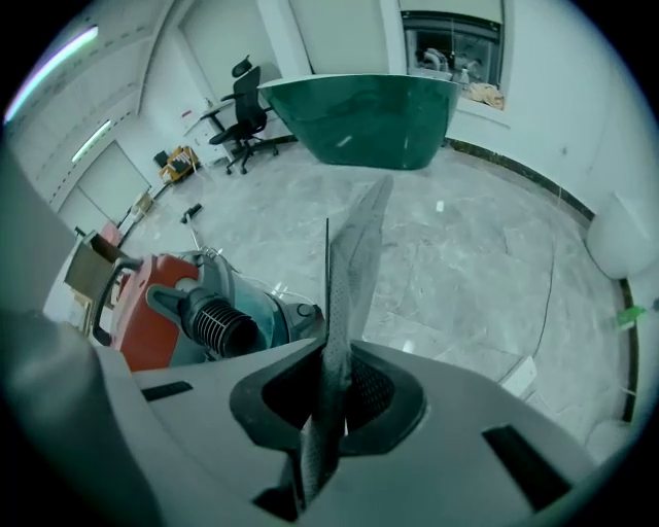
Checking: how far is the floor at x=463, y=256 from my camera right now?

48.1 centimetres

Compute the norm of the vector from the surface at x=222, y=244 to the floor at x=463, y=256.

119.0 centimetres

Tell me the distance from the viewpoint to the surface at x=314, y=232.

69.2 centimetres

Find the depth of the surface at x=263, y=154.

155.4 centimetres

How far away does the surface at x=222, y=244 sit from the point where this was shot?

81.4 centimetres

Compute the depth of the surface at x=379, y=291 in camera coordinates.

49.4 centimetres

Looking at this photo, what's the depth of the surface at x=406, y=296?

46.6 centimetres

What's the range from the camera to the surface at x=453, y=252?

50.0 centimetres

